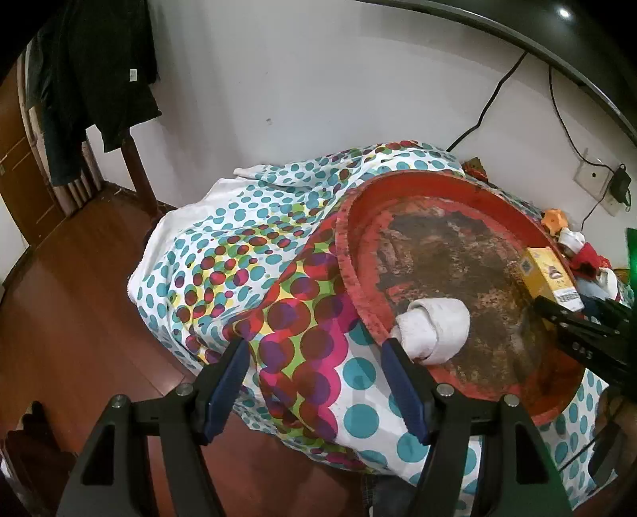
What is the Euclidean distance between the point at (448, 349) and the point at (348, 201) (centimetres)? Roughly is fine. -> 16
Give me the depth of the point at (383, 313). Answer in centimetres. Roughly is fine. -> 19
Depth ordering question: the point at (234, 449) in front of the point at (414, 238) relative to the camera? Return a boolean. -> False
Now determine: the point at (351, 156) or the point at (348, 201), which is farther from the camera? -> point at (351, 156)
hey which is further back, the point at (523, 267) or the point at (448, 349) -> point at (523, 267)
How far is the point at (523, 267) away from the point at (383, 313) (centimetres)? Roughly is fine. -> 23
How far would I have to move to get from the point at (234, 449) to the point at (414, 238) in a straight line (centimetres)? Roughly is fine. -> 77
